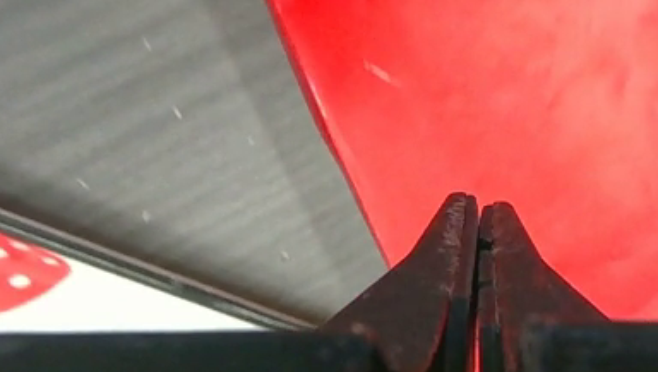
The picture puts the surface at column 242, row 273 at a depth of 311 mm.
The estimated depth of the surface at column 612, row 72 from the camera is 216 mm.
The distance from the camera to the surface at column 209, row 36 is 276 mm.
The surface at column 143, row 151 has a depth from the camera of 290 mm.
Measured from the camera, the surface at column 261, row 12 is 273 mm away.
The range from the camera to the surface at column 230, row 18 is 273 mm.
